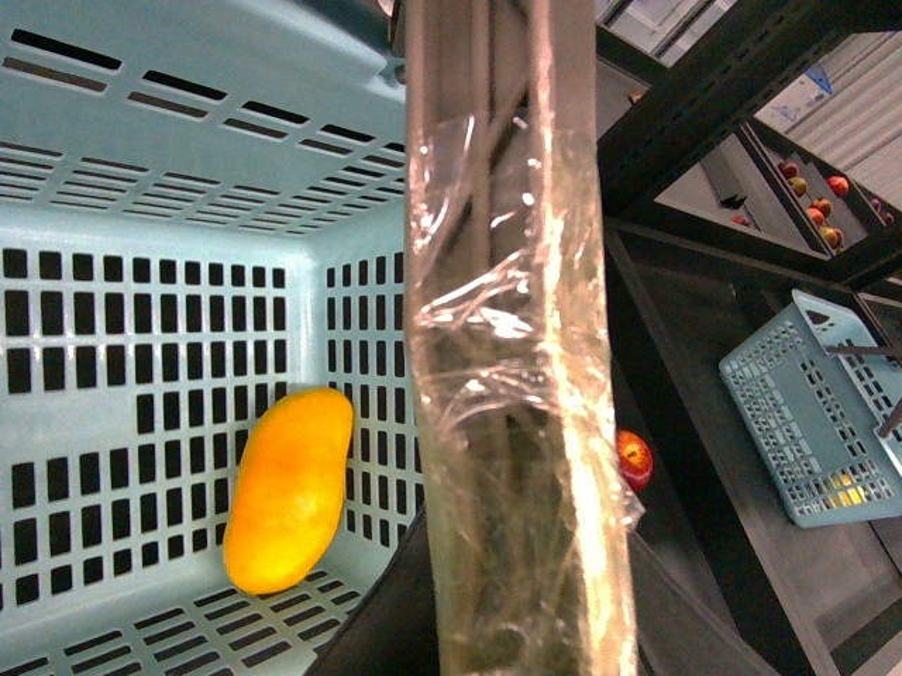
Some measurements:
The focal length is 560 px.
**Question:** Is the mango too wide for a parallel gripper with a 29 mm stroke? Answer yes or no.
**Answer:** Yes.

**Question:** Tell me if the mango is up or down from the basket at [171, 169] in this photo.
**Answer:** Down.

**Question:** camera fixed. does the basket at [171, 169] move left or right to get centred horizontally?
**Answer:** Right.

